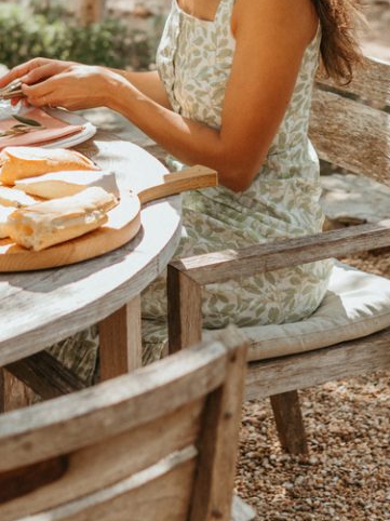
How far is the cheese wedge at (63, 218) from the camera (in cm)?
167.4
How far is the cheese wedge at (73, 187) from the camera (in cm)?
180.5
